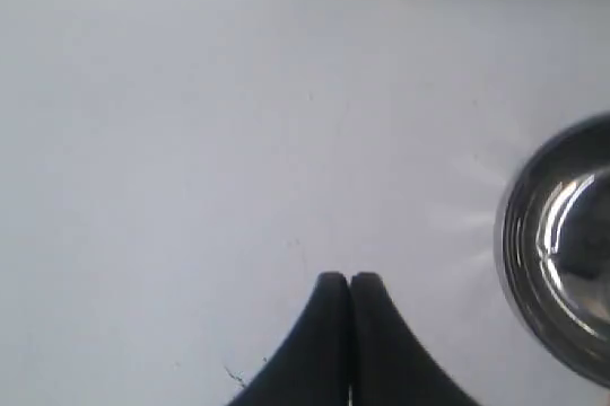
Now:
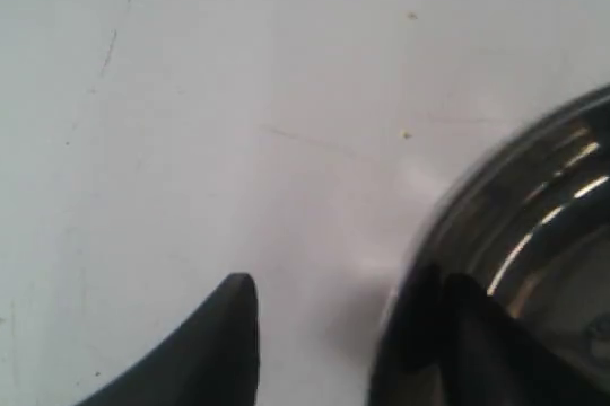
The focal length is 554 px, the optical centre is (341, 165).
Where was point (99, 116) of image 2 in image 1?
[327, 165]
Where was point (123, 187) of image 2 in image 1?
[339, 198]
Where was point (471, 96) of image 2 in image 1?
[516, 142]
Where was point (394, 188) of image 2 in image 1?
[476, 194]
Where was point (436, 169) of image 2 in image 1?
[499, 183]
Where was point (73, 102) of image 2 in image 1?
[316, 159]
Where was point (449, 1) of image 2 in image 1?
[498, 93]
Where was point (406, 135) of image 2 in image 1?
[480, 165]
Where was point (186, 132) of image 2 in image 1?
[366, 170]
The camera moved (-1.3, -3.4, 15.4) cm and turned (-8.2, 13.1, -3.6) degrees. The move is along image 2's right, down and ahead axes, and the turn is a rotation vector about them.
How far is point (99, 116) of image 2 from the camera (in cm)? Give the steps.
Same point in image 1: (327, 165)
Lens distortion: small
Without the rotation = (327, 165) rotated by (8.2, -13.1, 3.6) degrees = (199, 78)
Parallax in x = 199 − 99 = 100 px
Pixels from centre = 199 − 341 = -142 px
Depth = (focal length × move right − pixels from centre × move ahead) ÷ parallax = (554 × (-1.3) − (-142) × 15.4) ÷ 100 = (-720.2 − (-2186.8)) ÷ 100 = 1466.6 ÷ 100 = 14.7 cm
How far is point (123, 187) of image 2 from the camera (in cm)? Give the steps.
Same point in image 1: (339, 198)
Lens distortion: small
Without the rotation = (339, 198) rotated by (8.2, -13.1, 3.6) degrees = (210, 114)
Parallax in x = 210 − 123 = 87 px
Pixels from centre = 210 − 341 = -131 px
Depth = (focal length × move right − pixels from centre × move ahead) ÷ parallax = (554 × (-1.3) − (-131) × 15.4) ÷ 87 = (-720.2 − (-2017.4)) ÷ 87 = 1297.2 ÷ 87 = 14.9 cm
